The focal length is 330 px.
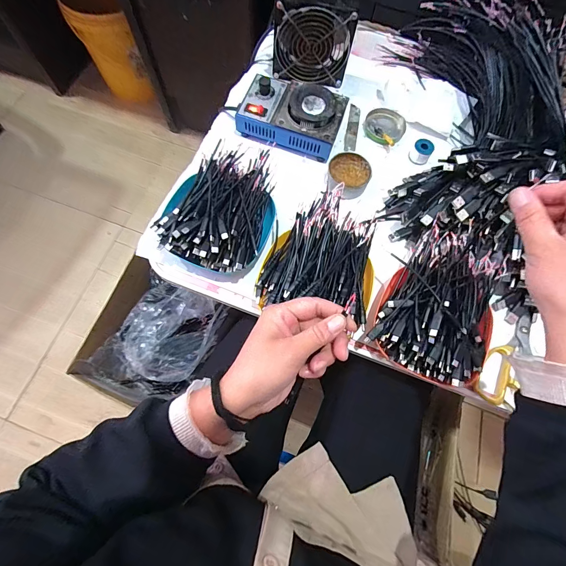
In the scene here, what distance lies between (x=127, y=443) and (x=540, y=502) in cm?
32.8

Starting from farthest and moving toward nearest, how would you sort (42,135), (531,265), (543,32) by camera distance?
(42,135) > (543,32) > (531,265)

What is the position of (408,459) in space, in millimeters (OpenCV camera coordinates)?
(157, 220, 407)

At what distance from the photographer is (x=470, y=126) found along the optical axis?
53.9 centimetres

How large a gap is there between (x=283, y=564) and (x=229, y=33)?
94.6 cm

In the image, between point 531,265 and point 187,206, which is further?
point 187,206

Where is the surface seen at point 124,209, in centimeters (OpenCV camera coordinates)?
(-55.2, -25.7, 113.2)

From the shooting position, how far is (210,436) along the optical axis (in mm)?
292

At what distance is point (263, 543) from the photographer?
0.242 meters

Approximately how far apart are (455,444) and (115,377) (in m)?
0.686

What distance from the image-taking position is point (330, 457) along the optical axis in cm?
42.4

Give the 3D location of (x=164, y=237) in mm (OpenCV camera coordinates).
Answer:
(-146, -56, 401)

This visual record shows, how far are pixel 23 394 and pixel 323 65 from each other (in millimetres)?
1042

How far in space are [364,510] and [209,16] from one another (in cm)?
96.4

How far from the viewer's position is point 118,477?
27.1 cm

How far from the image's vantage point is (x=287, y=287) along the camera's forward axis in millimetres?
376

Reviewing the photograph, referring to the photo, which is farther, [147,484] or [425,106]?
[425,106]

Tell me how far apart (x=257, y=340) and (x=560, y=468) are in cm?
23.9

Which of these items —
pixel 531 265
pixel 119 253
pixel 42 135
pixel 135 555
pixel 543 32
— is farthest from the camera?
pixel 42 135

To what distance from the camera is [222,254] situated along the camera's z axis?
0.395 meters

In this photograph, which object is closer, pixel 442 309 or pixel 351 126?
pixel 442 309

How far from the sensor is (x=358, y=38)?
59.8cm

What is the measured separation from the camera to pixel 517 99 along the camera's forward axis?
481mm
